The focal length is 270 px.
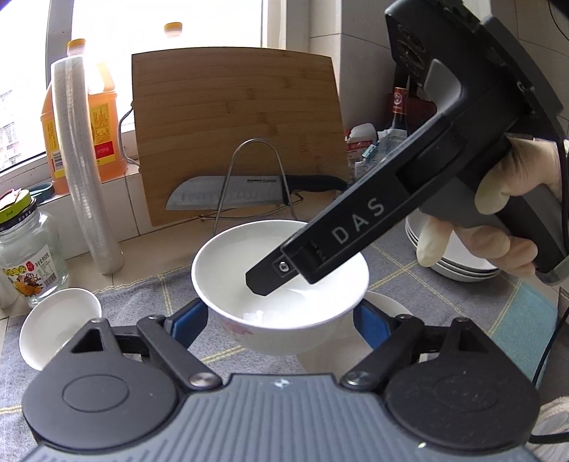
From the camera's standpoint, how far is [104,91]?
0.29 m

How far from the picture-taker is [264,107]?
0.37 m

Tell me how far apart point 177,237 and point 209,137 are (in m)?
0.17

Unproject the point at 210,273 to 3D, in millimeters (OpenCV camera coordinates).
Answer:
(-46, 23, 163)

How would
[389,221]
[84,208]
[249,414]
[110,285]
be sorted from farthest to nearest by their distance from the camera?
1. [110,285]
2. [84,208]
3. [389,221]
4. [249,414]

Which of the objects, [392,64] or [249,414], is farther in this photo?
[392,64]

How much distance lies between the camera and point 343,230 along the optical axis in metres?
0.09

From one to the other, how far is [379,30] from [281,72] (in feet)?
1.12

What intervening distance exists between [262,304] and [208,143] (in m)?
0.25

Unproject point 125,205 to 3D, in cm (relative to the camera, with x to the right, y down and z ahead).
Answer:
(-25.1, -5.2, 37.0)

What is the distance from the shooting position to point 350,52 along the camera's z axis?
45.6cm

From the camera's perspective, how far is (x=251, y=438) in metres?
0.04

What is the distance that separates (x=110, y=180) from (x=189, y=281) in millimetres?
207

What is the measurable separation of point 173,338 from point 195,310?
1.79 inches

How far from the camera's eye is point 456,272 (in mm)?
287

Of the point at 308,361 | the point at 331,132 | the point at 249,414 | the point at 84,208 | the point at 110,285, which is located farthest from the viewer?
the point at 331,132

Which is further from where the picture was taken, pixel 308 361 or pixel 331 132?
pixel 331 132

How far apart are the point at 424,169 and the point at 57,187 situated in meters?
0.46

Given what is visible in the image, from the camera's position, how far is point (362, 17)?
42.3cm

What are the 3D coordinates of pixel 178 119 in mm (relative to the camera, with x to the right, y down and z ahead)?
(-139, -159, 311)

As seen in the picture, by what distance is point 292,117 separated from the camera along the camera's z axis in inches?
15.65

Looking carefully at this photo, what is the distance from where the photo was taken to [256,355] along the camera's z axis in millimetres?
233
